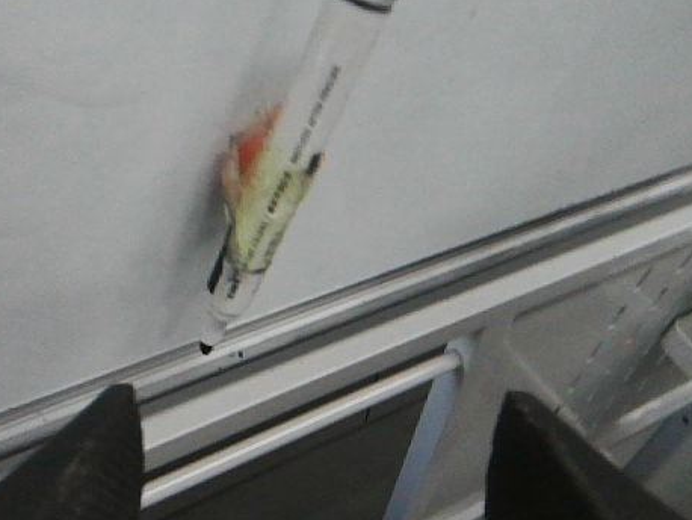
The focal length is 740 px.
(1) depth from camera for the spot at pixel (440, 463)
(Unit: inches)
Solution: 21.0
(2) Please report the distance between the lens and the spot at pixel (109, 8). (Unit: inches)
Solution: 6.3
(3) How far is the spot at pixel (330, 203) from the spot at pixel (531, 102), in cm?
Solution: 8.1
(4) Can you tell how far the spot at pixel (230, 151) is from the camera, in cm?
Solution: 20.2
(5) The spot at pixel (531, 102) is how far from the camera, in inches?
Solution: 10.4
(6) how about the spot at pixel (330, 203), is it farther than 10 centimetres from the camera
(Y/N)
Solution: Y.
